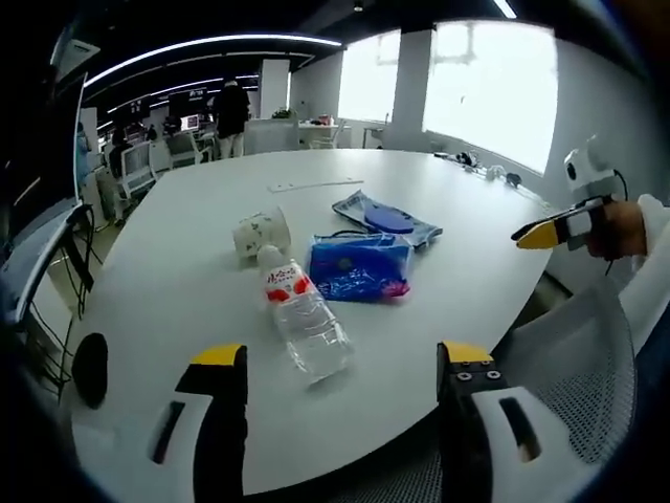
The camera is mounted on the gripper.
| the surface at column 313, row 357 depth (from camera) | 7.2 in |
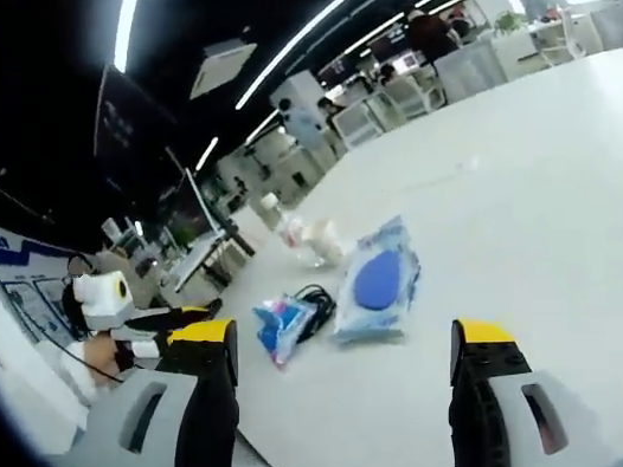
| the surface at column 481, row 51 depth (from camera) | 36.4 in |
